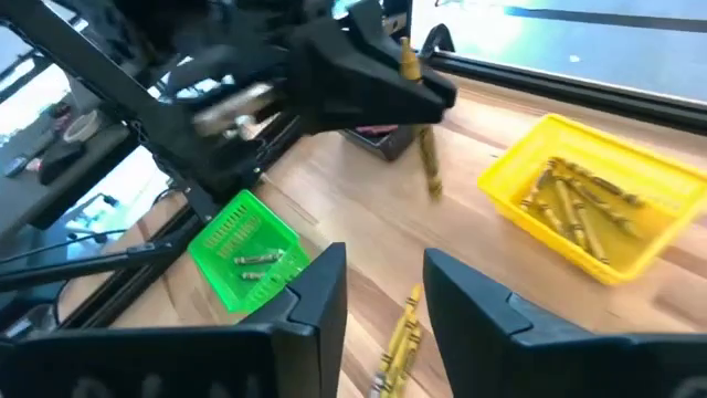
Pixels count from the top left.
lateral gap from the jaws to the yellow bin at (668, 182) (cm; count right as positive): +25.2
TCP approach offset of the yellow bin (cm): 19.3
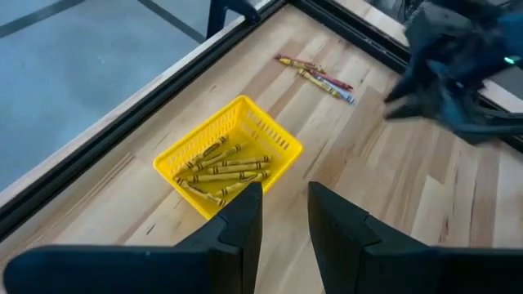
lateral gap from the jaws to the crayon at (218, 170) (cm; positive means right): -7.0
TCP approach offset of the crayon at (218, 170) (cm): 22.4
